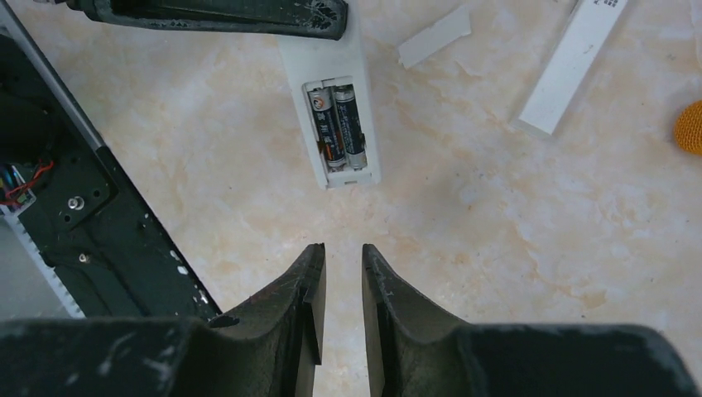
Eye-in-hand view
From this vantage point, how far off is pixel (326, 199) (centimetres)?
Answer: Approximately 32.1 centimetres.
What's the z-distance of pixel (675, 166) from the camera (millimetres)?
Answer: Somewhere near 284 millimetres.
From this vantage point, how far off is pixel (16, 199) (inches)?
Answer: Depth: 13.8 inches.
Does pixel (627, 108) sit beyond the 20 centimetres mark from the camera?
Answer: yes
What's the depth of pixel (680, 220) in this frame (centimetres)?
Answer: Its depth is about 28.5 centimetres.
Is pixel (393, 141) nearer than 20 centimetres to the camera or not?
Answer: no
